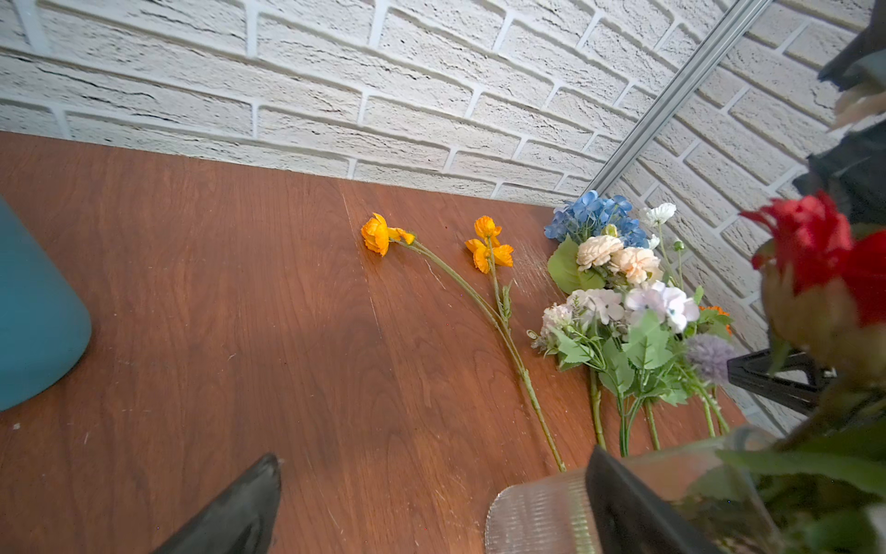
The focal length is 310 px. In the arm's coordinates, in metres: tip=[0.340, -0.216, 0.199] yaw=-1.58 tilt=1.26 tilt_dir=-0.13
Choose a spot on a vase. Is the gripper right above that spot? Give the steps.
Vase: pixel (540, 518)
Where the gripper would land: (338, 545)
Offset right in the image ≈ 0.134 m
Offset up in the image ≈ 0.014 m
Image right, in the arm's axes = (cos(yaw), sin(yaw)) = (cos(-1.58), sin(-1.58)) = (-0.009, -1.000)
Image up, in the arm's axes = (-sin(yaw), cos(yaw)) = (1.000, -0.009)
Move = offset right * image right + offset up * image up = 0.134 * (-0.009, -1.000) + 0.014 * (1.000, -0.009) = (0.013, -0.134) m
New position = tip + move = (0.340, -0.216) + (0.013, -0.134) = (0.353, -0.350) m
Length of the move = sqrt(0.013^2 + (-0.134)^2) = 0.135 m
Lined up (within 0.02 m)? 0.135 >= 0.02, so no
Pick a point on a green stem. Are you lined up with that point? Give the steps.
Green stem: pixel (650, 416)
Where the gripper would land: (338, 545)
Offset right in the image ≈ 0.384 m
Offset up in the image ≈ 0.143 m
Image right, in the arm's axes = (cos(yaw), sin(yaw)) = (cos(-1.58), sin(-1.58)) = (-0.009, -1.000)
Image up, in the arm's axes = (-sin(yaw), cos(yaw)) = (1.000, -0.009)
Move = offset right * image right + offset up * image up = 0.384 * (-0.009, -1.000) + 0.143 * (1.000, -0.009) = (0.140, -0.385) m
New position = tip + move = (0.340, -0.216) + (0.140, -0.385) = (0.480, -0.601) m
Length of the move = sqrt(0.140^2 + (-0.385)^2) = 0.410 m
Lined up (within 0.02 m)? 0.410 >= 0.02, so no
